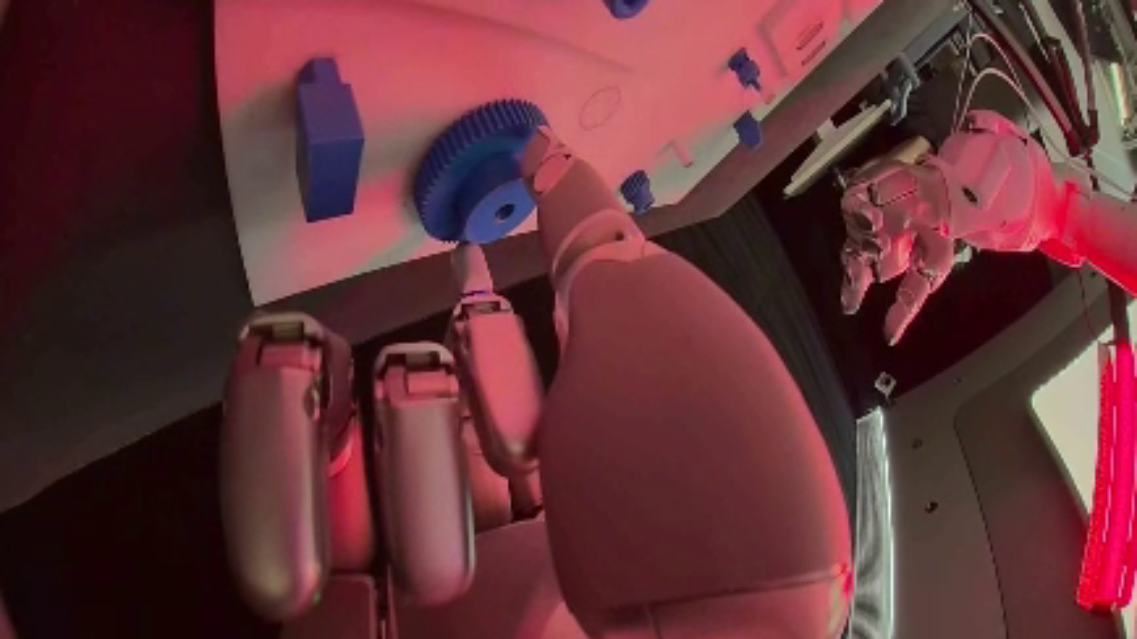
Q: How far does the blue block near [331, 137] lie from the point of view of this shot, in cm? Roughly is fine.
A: around 6 cm
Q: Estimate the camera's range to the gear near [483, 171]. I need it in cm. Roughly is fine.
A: around 12 cm
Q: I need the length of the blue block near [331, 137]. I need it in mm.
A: around 31 mm
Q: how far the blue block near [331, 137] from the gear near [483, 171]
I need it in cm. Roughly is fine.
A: around 6 cm
